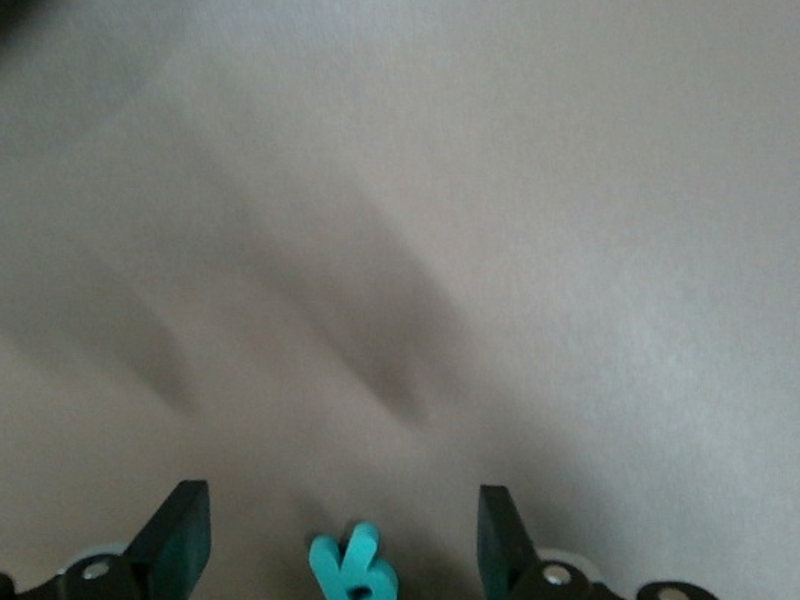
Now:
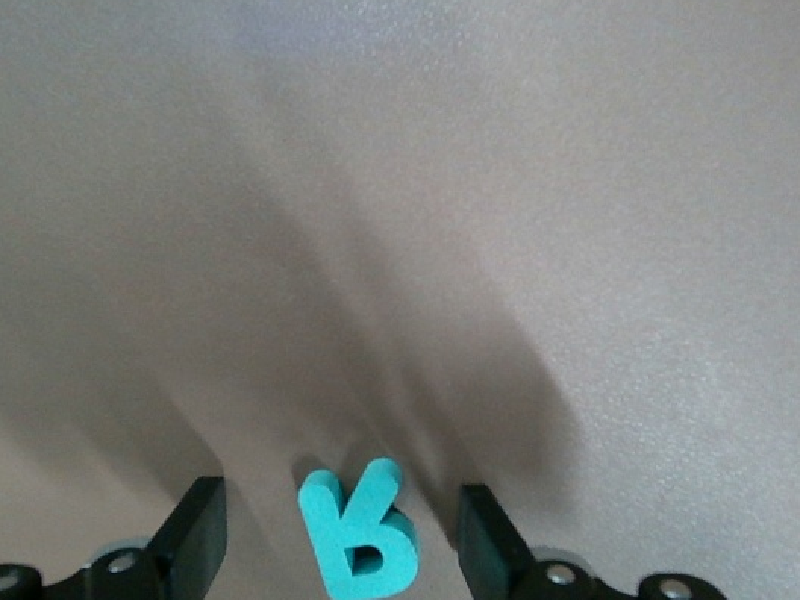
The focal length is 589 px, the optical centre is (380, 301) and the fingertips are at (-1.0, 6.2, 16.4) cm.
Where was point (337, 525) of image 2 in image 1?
[337, 575]
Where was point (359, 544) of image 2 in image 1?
[355, 585]
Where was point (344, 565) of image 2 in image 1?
out of view
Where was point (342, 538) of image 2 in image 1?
[342, 582]
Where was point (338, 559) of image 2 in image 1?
[341, 597]
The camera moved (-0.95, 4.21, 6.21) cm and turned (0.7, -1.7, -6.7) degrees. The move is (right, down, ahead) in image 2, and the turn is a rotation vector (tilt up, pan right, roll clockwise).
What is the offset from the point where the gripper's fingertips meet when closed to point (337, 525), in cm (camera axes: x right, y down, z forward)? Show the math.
Match in image 1: (337, 575)
Lens distortion: small
Without the rotation = (337, 575) rotated by (-0.7, 1.7, 6.7) degrees = (322, 577)
Parallax in y = 577 − 525 = 52 px
Pixels from centre = 577 − 301 = 276 px
Depth = (focal length × move down − pixels from centre × move ahead) ÷ parallax = (589 × 4.21 − 276 × 6.21) ÷ 52 = (2479.69 − 1713.96) ÷ 52 = 765.73 ÷ 52 = 14.7 cm
Right of the camera = (x − centre x) × depth ÷ focal length = (337 − 380) × 14.7 ÷ 589 = -1.1 cm
Down from the camera = (y − centre y) × depth ÷ focal length = (525 − 301) × 14.7 ÷ 589 = 5.6 cm
From the fingertips = (right, down, depth) − fingertips = (-1.1, 5.6, 14.7) − (-1.0, 6.2, 16.4) = (-0.1, -0.6, -1.7) cm
Would the fingertips close on that exact spot? yes
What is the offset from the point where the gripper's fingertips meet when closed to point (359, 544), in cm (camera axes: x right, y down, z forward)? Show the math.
Match in image 1: (355, 585)
Lens distortion: small
Without the rotation = (355, 585) rotated by (-0.7, 1.7, 6.7) degrees = (339, 590)
Parallax in y = 590 − 544 = 46 px
Pixels from centre = 590 − 301 = 289 px
Depth = (focal length × move down − pixels from centre × move ahead) ÷ parallax = (589 × 4.21 − 289 × 6.21) ÷ 46 = (2479.69 − 1794.69) ÷ 46 = 685 ÷ 46 = 14.9 cm
Right of the camera = (x − centre x) × depth ÷ focal length = (359 − 380) × 14.9 ÷ 589 = -0.5 cm
Down from the camera = (y − centre y) × depth ÷ focal length = (544 − 301) × 14.9 ÷ 589 = 6.1 cm
From the fingertips = (right, down, depth) − fingertips = (-0.5, 6.1, 14.9) − (-1.0, 6.2, 16.4) = (0.5, -0.1, -1.5) cm
Would the fingertips close on that exact spot? yes
